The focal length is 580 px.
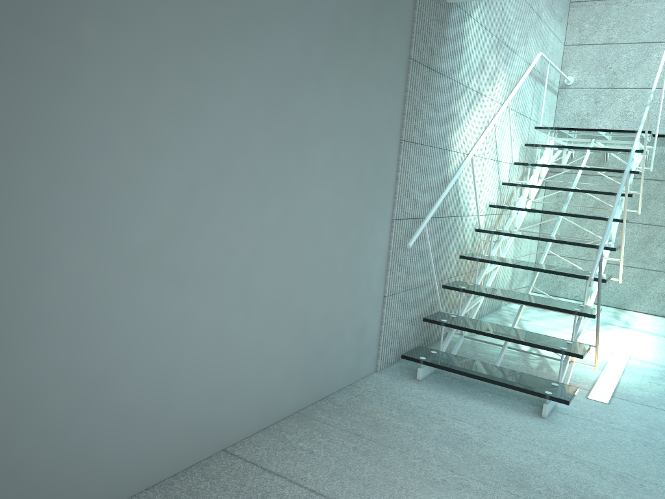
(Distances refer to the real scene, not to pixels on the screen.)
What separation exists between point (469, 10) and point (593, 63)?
2.58 metres

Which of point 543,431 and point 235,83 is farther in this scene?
point 543,431

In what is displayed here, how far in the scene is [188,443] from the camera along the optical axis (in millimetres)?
1913

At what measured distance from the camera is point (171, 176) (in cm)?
170

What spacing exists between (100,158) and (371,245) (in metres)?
1.56

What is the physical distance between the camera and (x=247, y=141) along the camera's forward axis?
196cm

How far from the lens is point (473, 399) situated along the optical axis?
278 cm

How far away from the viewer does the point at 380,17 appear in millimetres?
2585

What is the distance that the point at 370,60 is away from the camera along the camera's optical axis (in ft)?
8.41

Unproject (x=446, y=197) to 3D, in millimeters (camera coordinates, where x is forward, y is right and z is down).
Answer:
(3512, 696, -197)

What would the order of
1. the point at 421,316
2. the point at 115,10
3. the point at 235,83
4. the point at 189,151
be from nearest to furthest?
the point at 115,10
the point at 189,151
the point at 235,83
the point at 421,316

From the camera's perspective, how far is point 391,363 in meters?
3.17

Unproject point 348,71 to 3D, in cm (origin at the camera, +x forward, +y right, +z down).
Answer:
(243, 7, -67)

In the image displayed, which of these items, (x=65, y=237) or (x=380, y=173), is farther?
(x=380, y=173)

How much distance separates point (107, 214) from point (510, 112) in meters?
3.22

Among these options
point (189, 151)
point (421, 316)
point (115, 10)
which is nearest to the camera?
point (115, 10)

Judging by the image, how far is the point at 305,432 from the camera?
2261 millimetres

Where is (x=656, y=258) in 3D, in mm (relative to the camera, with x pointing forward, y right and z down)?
(5184, 2916, 259)

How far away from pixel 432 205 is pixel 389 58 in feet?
3.22

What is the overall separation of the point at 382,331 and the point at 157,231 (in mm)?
1626

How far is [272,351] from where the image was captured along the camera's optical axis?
2.24m

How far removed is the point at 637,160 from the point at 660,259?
3.62 feet
